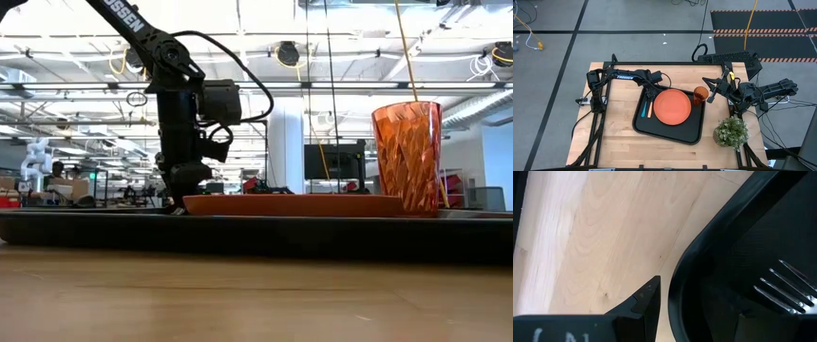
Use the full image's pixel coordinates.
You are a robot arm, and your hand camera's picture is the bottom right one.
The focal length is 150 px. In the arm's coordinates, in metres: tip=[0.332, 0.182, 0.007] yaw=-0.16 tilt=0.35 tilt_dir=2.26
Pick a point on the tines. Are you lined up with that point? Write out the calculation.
Tines: pixel (785, 293)
Spot straight below the gripper: (680, 284)
Error right in the picture ≈ 0.068 m
Error up in the picture ≈ -0.002 m
Picture right, in the arm's axes = (cos(yaw), sin(yaw)) = (cos(-0.16), sin(-0.16)) = (0.987, -0.159)
Picture up, in the arm's axes = (-sin(yaw), cos(yaw)) = (0.159, 0.987)
Move = error right × picture right + error up × picture up = 0.068 × (0.987, -0.159) + (-0.002) × (0.159, 0.987) = (0.067, -0.013) m
Goal = tip + move = (0.332, 0.182) + (0.067, -0.013) = (0.399, 0.169) m
Length of the move = √(0.067² + (-0.013)²) = 0.068 m
Lined up (within 0.02 m)? 0.068 ≥ 0.02, so no
